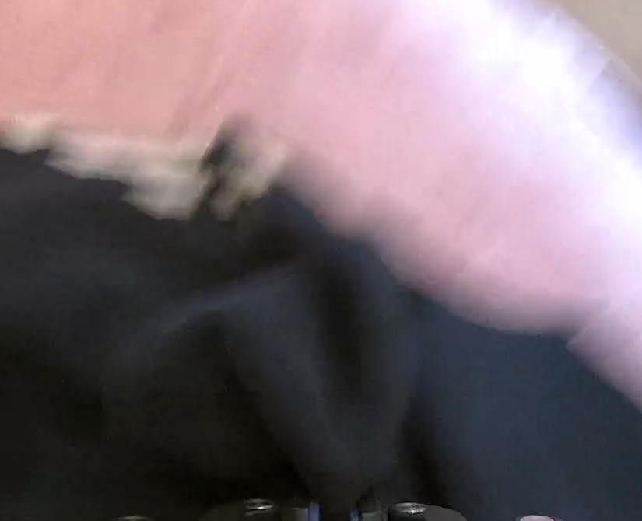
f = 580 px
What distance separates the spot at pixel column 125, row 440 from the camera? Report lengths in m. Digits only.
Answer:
0.151
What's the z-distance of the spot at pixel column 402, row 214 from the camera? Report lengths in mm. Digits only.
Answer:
385
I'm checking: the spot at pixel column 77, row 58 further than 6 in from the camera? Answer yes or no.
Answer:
Yes.
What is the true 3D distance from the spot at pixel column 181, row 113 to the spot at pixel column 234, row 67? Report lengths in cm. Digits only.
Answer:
7.9
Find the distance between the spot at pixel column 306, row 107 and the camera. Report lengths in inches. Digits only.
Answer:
15.7
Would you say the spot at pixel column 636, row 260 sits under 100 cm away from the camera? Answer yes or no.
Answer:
Yes.
